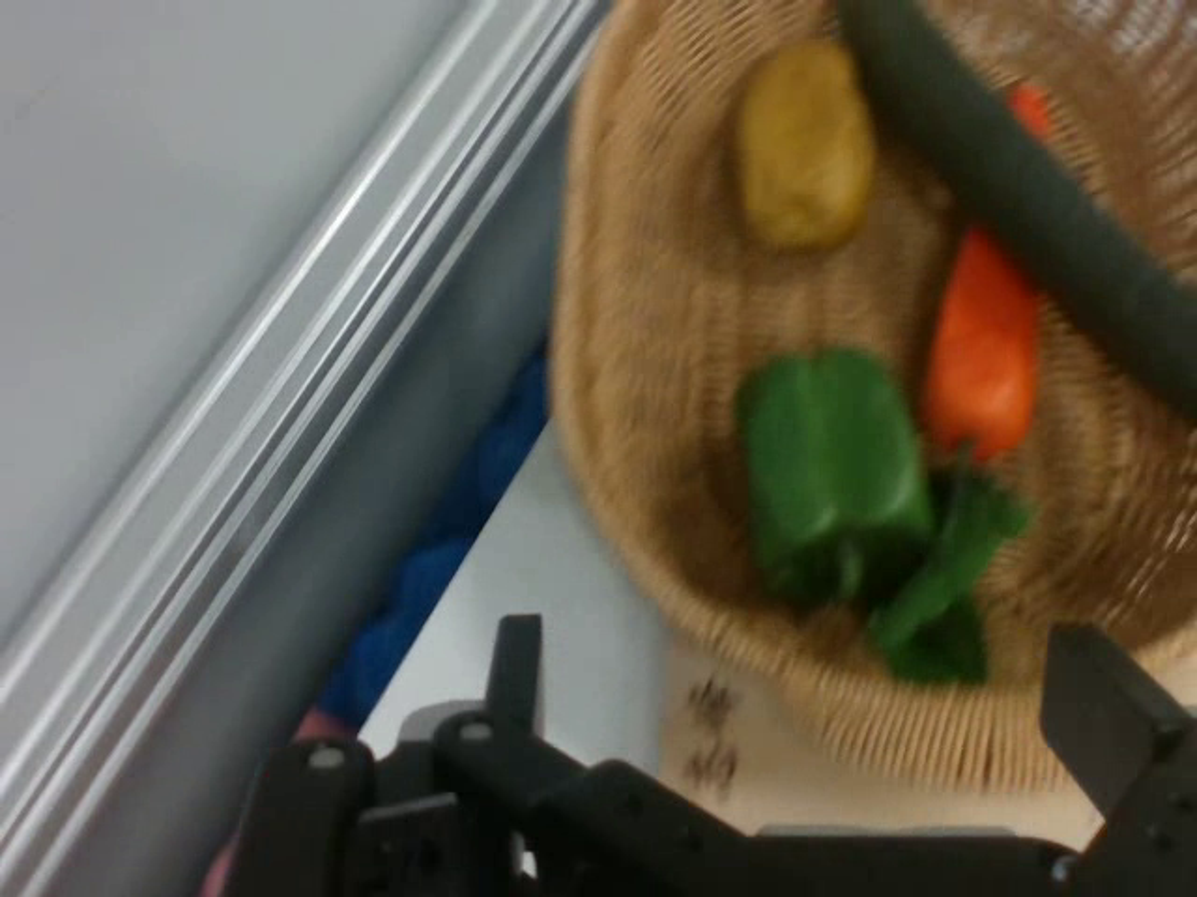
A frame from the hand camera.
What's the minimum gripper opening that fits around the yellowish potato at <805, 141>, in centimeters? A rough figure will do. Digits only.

6

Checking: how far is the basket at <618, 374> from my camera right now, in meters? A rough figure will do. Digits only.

0.46

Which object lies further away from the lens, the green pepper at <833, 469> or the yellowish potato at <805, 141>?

yellowish potato

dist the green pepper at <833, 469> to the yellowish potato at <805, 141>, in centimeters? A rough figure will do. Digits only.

15

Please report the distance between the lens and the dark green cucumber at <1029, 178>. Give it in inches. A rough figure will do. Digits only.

17

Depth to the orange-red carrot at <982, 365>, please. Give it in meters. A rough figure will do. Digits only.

0.43

